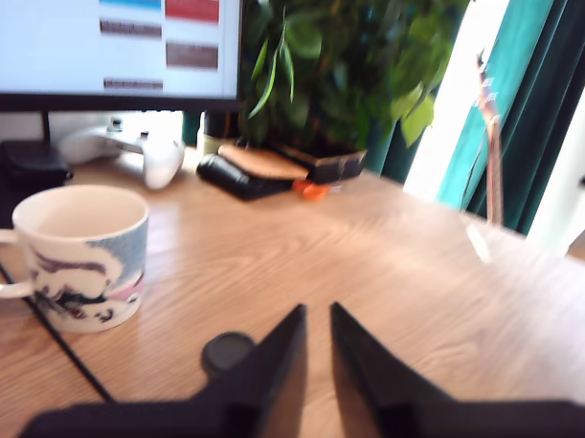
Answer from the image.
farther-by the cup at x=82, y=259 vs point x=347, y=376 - 17.9 centimetres
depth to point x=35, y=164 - 49.7 centimetres
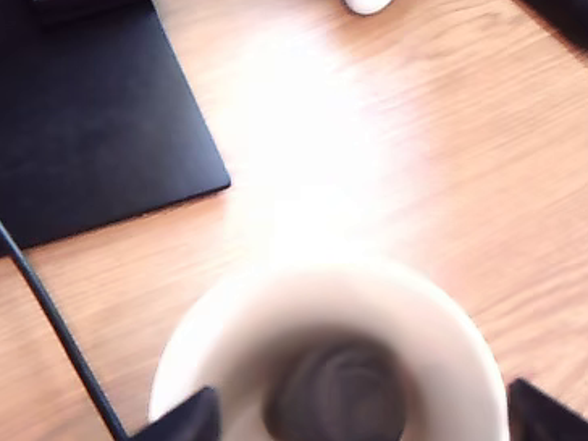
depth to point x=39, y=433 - 24.2 centimetres
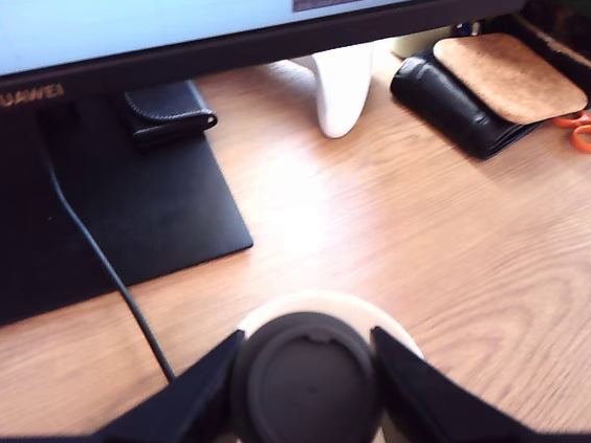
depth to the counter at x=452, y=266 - 30.7 centimetres
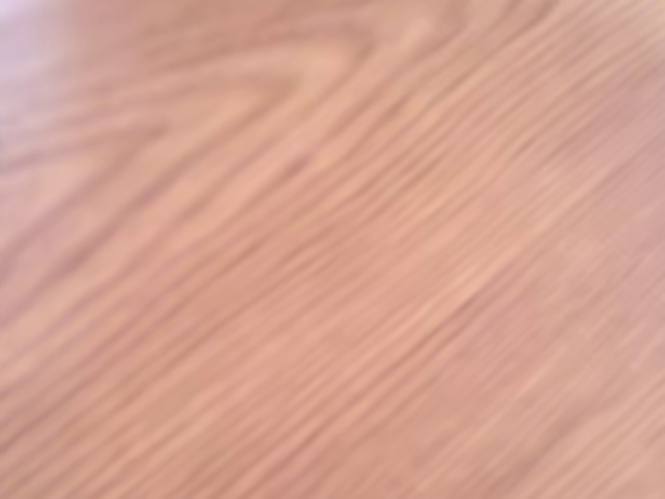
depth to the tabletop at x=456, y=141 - 24.3 centimetres
